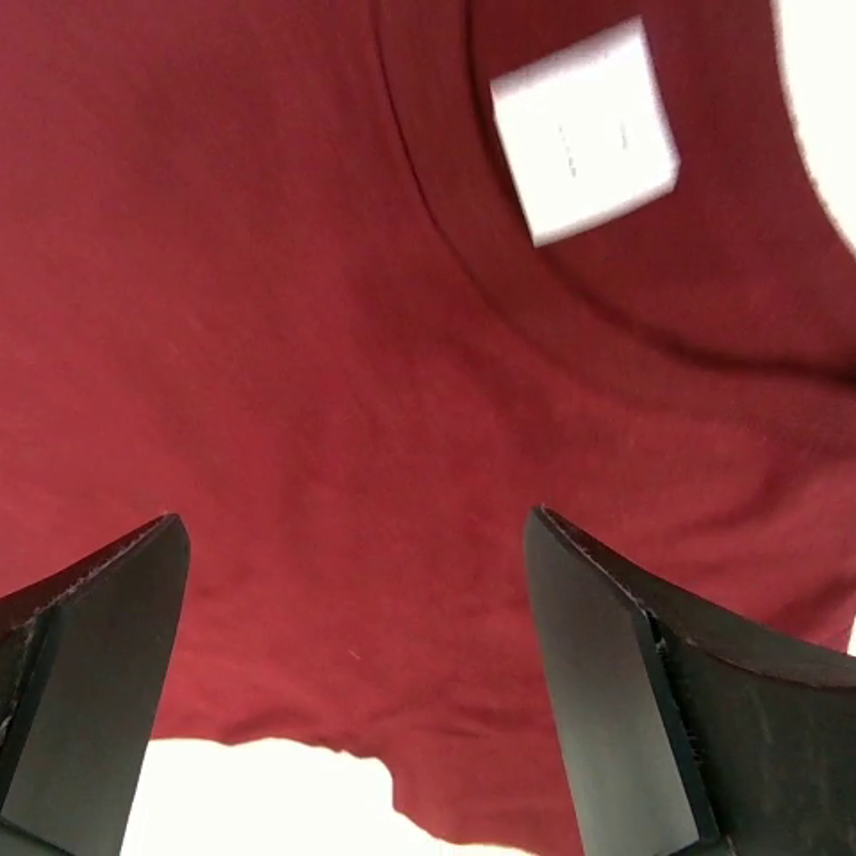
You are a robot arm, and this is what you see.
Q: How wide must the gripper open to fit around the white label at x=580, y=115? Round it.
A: Approximately 3 centimetres
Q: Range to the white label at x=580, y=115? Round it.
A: Approximately 15 centimetres
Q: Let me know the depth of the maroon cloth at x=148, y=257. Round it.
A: Approximately 20 centimetres
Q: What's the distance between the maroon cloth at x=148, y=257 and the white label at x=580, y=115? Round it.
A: Approximately 12 centimetres
